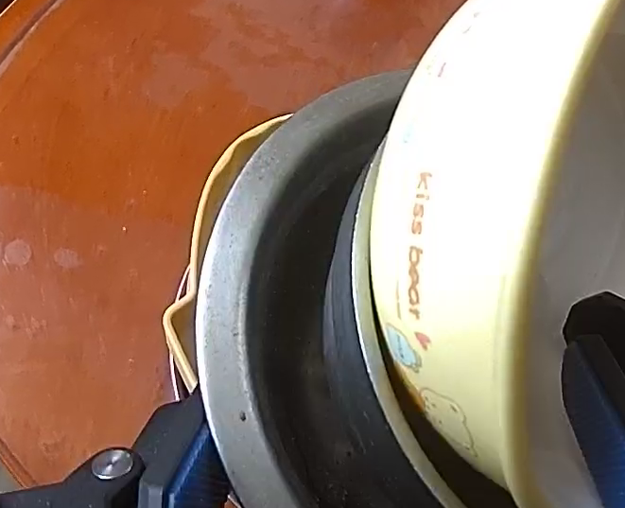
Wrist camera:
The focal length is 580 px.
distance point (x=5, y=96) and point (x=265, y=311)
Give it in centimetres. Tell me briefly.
A string stretched from point (x=5, y=96) to point (x=265, y=311) would measure 17.5 cm.

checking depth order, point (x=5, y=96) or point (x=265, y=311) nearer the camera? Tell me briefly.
The nearer to the camera, of point (x=5, y=96) and point (x=265, y=311), is point (x=265, y=311).

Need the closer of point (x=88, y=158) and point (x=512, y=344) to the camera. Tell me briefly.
For point (x=88, y=158) versus point (x=512, y=344), closer to the camera is point (x=512, y=344).

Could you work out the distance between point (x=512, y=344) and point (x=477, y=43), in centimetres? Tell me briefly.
Point (x=477, y=43) lies at a distance from point (x=512, y=344) of about 4.5 cm.

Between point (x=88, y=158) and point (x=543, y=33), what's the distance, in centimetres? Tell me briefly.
The actual distance between point (x=88, y=158) and point (x=543, y=33) is close to 18.4 cm.

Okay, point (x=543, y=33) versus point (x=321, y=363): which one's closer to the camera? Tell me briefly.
Looking at point (x=543, y=33) and point (x=321, y=363), the camera sits closer to point (x=543, y=33).

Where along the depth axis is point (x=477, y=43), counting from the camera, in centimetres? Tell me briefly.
Seen from the camera, point (x=477, y=43) lies at a depth of 8.1 cm.

